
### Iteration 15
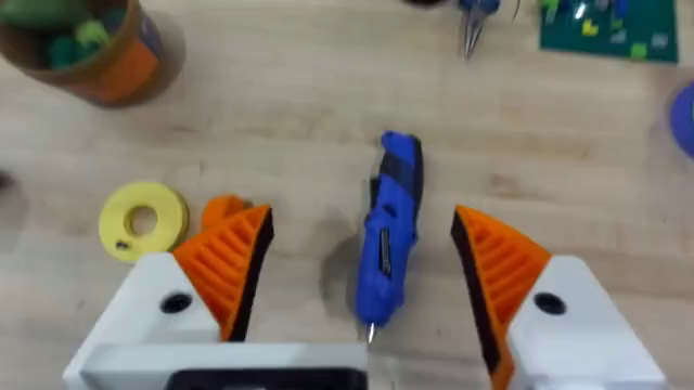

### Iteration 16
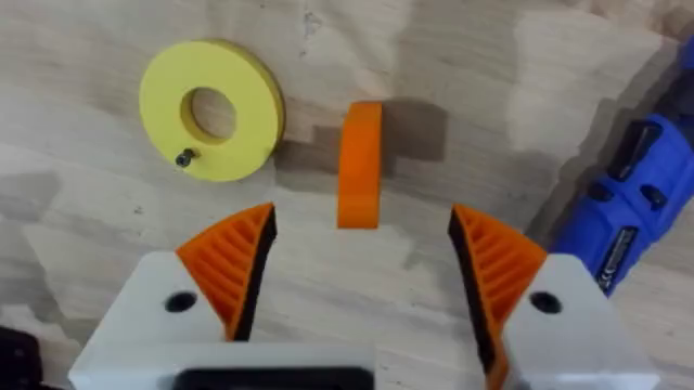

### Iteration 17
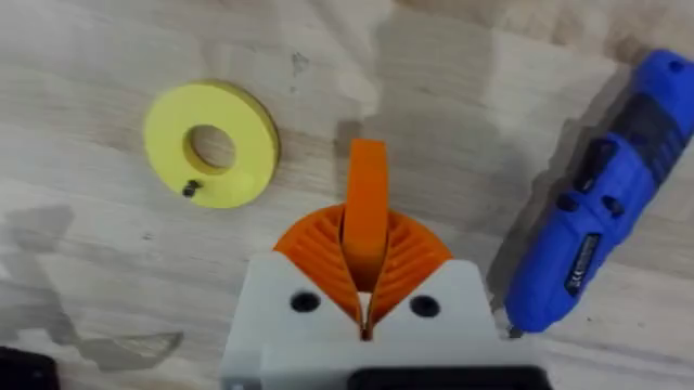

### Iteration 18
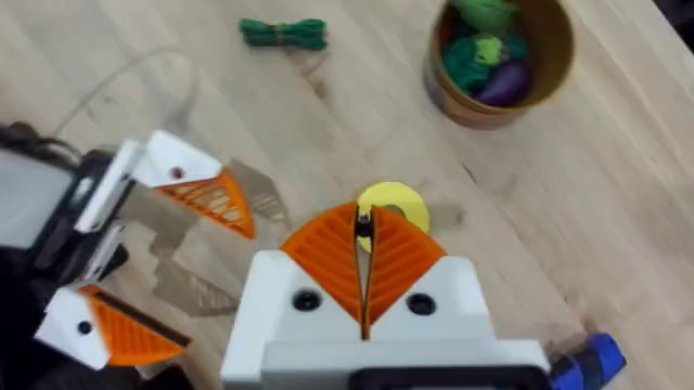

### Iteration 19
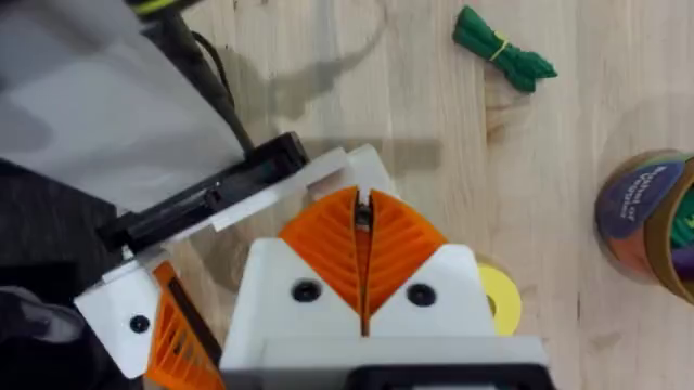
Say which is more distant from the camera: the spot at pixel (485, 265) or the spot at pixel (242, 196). spot at pixel (485, 265)
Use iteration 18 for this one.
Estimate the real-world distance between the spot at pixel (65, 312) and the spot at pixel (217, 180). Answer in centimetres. 14
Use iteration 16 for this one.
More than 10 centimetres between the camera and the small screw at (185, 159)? yep
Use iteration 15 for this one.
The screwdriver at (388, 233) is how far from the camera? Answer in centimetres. 39
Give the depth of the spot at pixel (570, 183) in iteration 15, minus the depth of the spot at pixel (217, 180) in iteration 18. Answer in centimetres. 16
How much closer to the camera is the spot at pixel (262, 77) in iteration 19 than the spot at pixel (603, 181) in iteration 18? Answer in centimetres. 12
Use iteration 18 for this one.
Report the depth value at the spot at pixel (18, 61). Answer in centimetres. 44
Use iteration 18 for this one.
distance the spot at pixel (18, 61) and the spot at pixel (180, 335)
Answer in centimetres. 38
